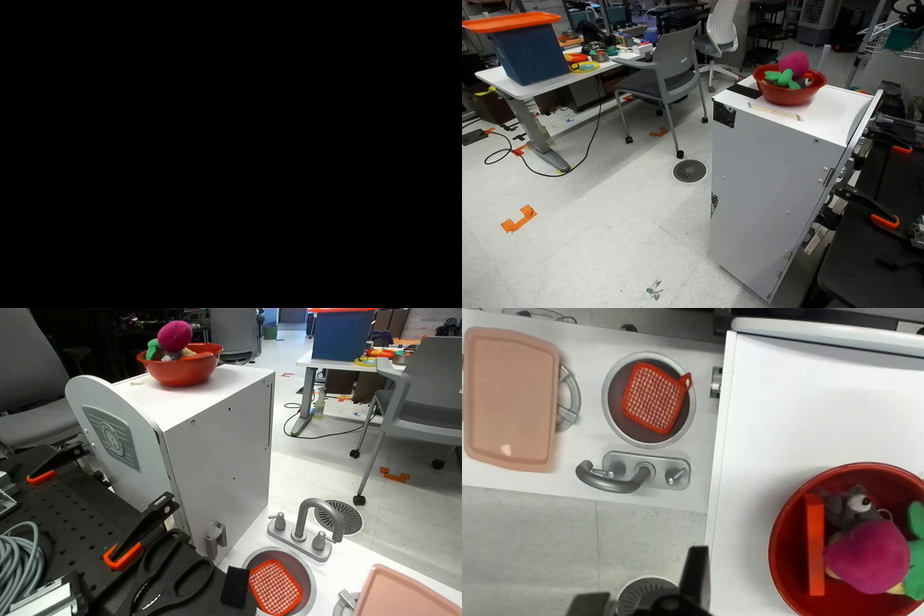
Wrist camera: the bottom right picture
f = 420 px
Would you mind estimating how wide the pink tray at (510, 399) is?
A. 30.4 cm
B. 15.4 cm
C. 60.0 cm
B. 15.4 cm
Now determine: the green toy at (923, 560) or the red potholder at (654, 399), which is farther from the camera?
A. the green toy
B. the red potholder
B. the red potholder
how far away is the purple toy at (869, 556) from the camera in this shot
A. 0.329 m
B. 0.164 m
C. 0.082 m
A. 0.329 m
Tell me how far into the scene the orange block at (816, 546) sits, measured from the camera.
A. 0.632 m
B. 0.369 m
B. 0.369 m
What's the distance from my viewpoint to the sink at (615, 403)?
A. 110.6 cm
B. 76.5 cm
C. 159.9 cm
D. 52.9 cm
B. 76.5 cm
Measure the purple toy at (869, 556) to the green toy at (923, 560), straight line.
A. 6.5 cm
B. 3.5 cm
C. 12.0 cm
A. 6.5 cm
